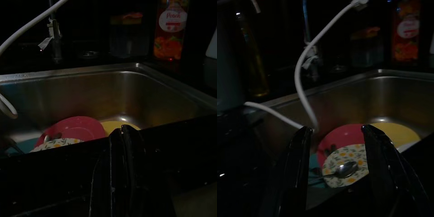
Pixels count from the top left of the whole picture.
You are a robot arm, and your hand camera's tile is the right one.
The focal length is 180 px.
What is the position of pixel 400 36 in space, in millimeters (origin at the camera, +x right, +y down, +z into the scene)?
(269, -257, 660)

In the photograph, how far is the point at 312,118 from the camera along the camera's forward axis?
40.1 cm

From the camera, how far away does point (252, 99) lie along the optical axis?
1.693ft

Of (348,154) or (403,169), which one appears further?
(348,154)

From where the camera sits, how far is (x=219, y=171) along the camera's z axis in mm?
237

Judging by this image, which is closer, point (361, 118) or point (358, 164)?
point (358, 164)

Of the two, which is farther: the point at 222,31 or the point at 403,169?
the point at 222,31

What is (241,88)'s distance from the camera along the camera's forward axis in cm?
46.9

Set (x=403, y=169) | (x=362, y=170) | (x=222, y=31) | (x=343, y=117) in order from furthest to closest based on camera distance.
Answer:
(x=343, y=117), (x=362, y=170), (x=222, y=31), (x=403, y=169)

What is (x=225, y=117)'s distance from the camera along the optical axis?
41.6 centimetres

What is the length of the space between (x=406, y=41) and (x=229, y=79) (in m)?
0.593

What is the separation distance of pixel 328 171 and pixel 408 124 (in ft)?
1.130

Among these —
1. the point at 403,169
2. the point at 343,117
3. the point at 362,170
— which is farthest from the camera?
the point at 343,117

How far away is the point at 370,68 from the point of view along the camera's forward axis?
71.8 centimetres

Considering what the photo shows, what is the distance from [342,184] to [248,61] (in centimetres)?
39.9

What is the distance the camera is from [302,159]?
0.263ft

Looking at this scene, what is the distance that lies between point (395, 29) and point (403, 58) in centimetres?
10.7

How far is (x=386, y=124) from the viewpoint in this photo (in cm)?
68.5

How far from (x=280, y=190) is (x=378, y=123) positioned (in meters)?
0.671

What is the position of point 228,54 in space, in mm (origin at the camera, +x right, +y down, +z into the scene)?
(-227, -126, 424)

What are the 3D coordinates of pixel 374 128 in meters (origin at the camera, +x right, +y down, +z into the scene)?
(0.028, 0.012, 0.104)

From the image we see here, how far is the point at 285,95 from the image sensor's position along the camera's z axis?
21.60 inches

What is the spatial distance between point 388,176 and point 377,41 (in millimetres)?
718
